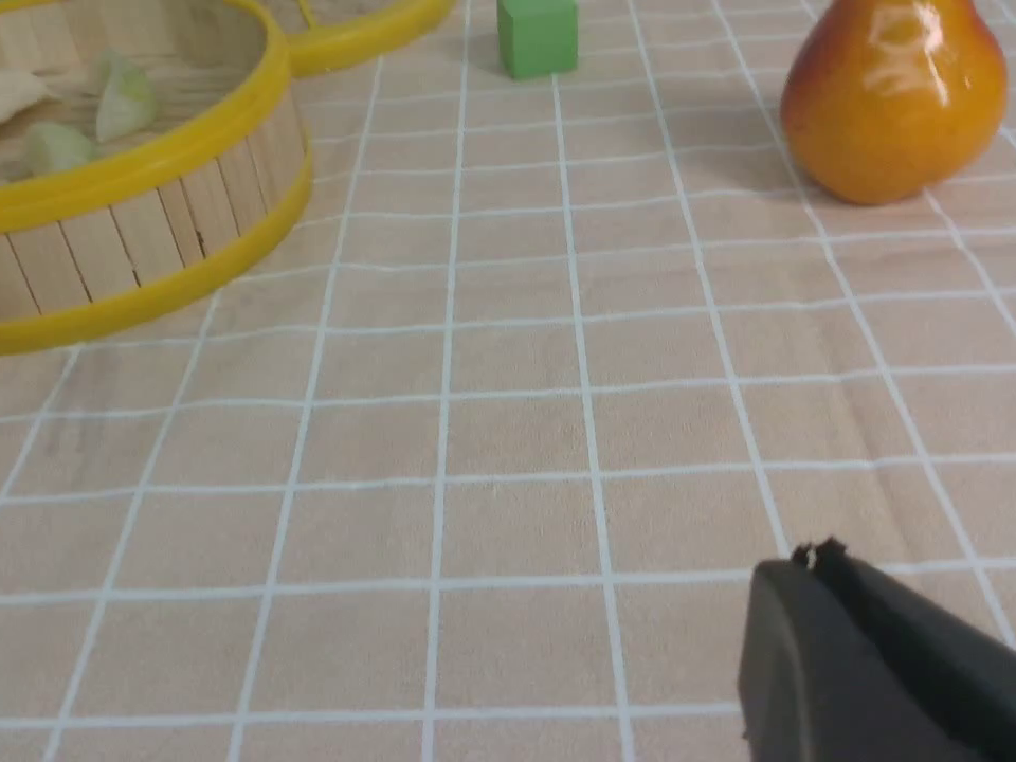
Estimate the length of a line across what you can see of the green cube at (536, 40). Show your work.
Physical size ≈ 4.2 cm
Opposite edges: (499, 40), (577, 40)
Apparent size = 577 − 499 = 78 px
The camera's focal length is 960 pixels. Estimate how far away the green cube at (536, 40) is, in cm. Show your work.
Distance = focal length × physical size ÷ apparent size = 960 × 4.2 ÷ 78 = 51.7 cm
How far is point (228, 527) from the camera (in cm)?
30.2
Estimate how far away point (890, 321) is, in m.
0.340
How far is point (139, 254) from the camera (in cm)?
37.5
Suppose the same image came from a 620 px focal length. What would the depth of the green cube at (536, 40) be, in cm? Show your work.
Distance = focal length × physical size ÷ apparent size = 620 × 4.2 ÷ 78 = 33.4 cm
